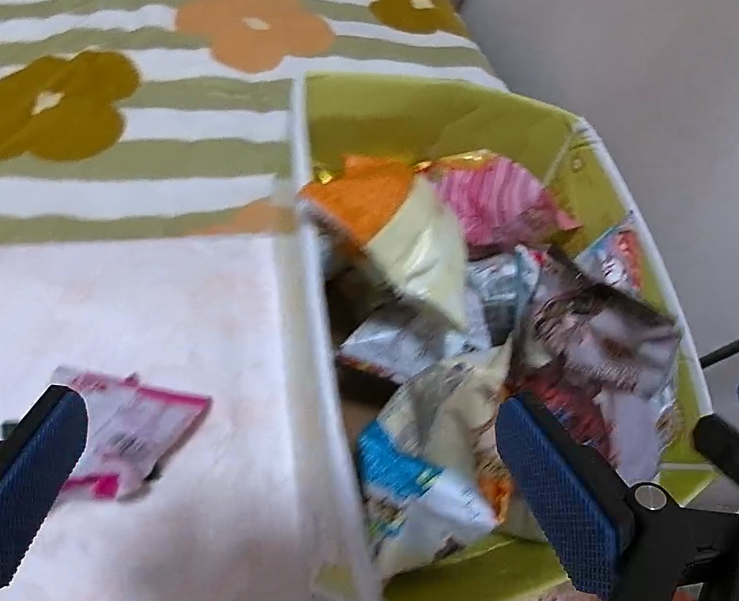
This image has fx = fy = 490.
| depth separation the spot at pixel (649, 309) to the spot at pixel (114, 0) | 52.3 centimeters |
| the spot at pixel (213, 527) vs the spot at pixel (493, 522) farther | the spot at pixel (213, 527) |
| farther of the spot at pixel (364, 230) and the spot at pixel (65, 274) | the spot at pixel (65, 274) |
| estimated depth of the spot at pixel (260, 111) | 69.6 centimeters |
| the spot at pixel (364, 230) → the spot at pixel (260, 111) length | 56.2 centimeters |
